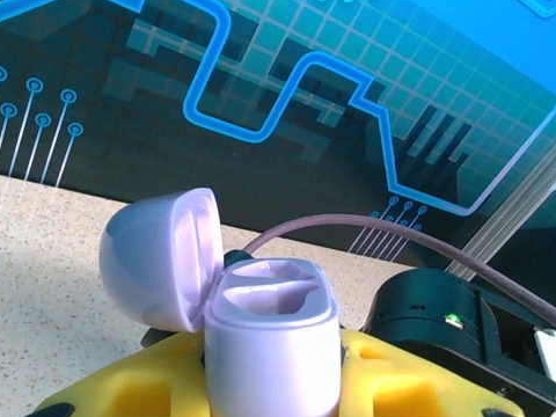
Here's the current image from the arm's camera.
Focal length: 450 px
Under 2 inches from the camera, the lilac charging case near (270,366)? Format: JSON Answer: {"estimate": false}
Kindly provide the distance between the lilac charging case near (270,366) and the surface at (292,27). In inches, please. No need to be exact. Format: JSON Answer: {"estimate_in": 22}
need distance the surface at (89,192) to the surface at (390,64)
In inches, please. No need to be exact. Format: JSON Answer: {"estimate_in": 18}
